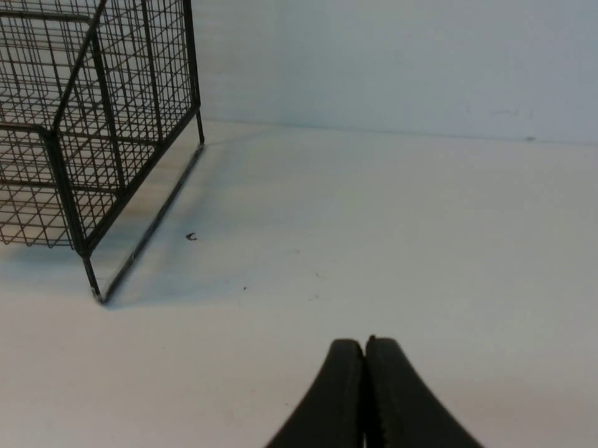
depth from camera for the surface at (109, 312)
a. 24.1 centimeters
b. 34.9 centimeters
b.
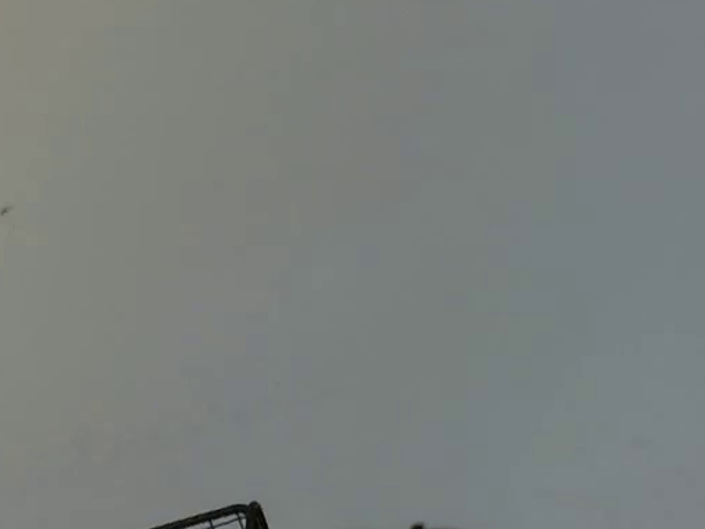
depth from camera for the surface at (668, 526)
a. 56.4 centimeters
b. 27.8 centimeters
a.
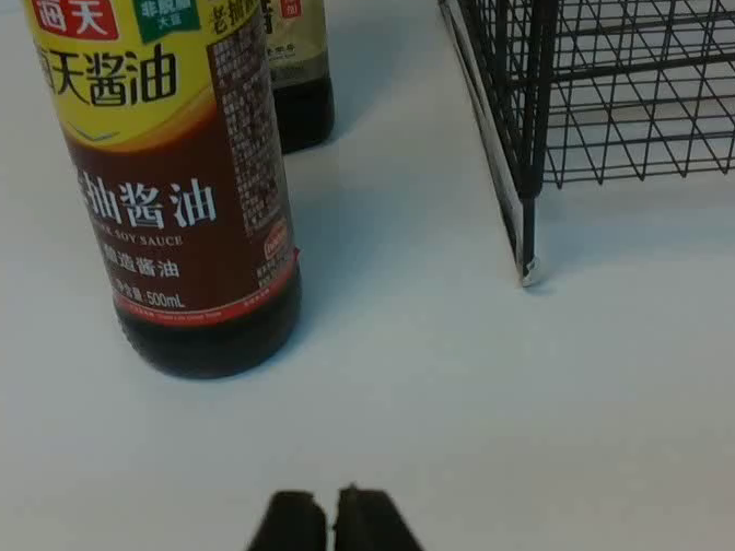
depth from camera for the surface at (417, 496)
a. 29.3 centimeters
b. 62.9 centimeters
a.
